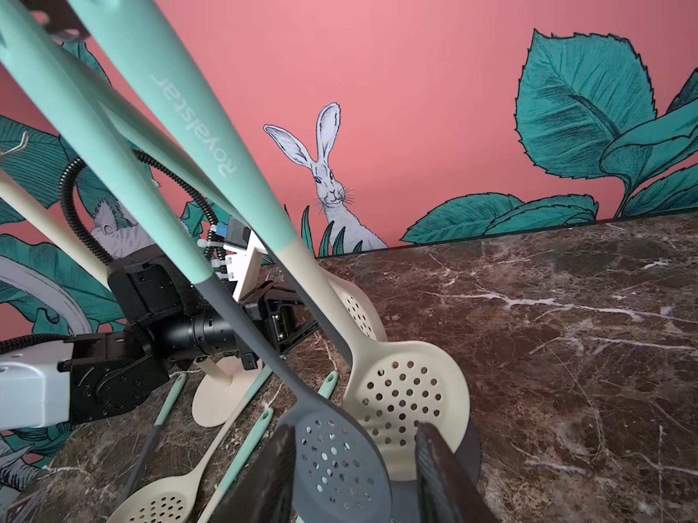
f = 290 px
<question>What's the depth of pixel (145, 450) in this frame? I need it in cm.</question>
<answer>47.6 centimetres or so.</answer>
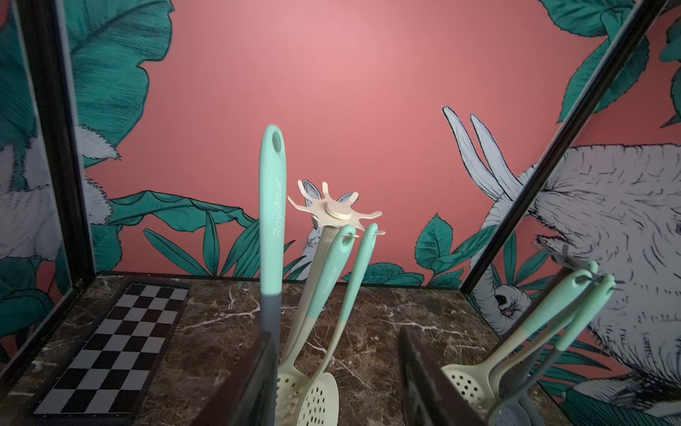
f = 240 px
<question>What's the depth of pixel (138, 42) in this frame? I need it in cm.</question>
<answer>41.3 centimetres or so.</answer>
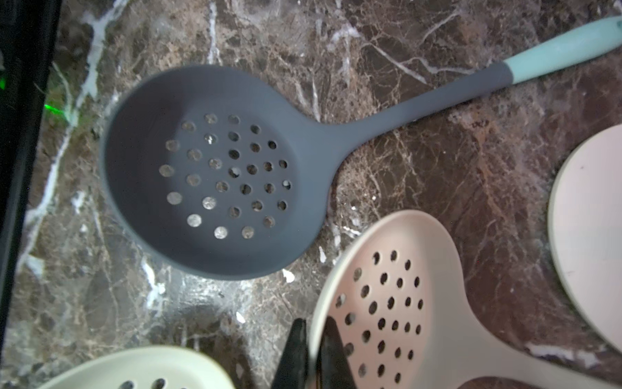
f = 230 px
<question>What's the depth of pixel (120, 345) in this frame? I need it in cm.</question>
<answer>13.0 centimetres or so.</answer>
